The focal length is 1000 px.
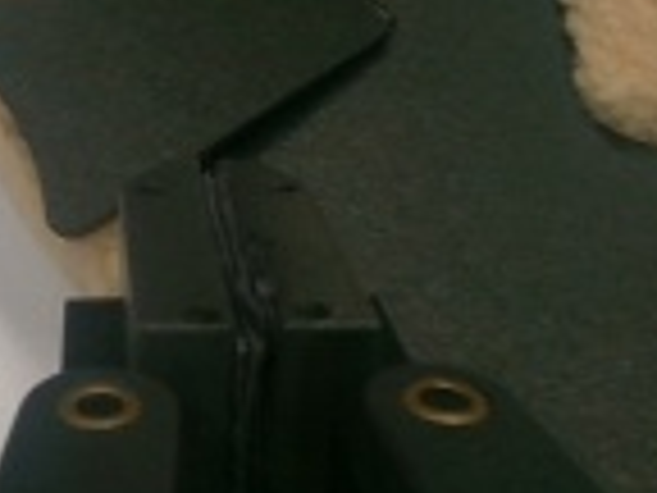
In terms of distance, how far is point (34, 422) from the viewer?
0.069 m

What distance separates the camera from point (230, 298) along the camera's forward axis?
8.4 cm

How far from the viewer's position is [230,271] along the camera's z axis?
8.9cm

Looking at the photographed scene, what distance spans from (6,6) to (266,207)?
0.323ft

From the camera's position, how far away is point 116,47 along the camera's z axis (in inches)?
6.88

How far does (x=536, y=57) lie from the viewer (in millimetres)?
205

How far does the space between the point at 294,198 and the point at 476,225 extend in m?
0.088

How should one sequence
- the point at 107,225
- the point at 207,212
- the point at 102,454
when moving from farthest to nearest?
1. the point at 107,225
2. the point at 207,212
3. the point at 102,454

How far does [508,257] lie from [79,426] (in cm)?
12.6

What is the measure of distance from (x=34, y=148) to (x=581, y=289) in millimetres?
98

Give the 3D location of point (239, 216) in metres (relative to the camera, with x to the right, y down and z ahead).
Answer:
(-0.009, -0.003, 0.097)

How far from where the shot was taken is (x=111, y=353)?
8.6cm

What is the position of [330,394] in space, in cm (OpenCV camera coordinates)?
(0.0, 1.2, 8.3)

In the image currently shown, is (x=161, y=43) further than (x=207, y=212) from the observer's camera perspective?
Yes

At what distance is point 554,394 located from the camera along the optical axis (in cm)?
17.5

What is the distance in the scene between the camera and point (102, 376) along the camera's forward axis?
0.075m

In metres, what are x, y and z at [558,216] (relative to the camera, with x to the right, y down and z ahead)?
(0.040, -0.006, 0.192)

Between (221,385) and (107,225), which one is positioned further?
(107,225)

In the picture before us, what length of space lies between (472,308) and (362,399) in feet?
0.348

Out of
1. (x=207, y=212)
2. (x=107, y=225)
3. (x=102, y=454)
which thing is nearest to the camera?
(x=102, y=454)

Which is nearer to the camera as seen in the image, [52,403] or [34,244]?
[52,403]

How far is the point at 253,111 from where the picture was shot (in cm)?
17.8

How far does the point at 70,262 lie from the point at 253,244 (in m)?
0.091
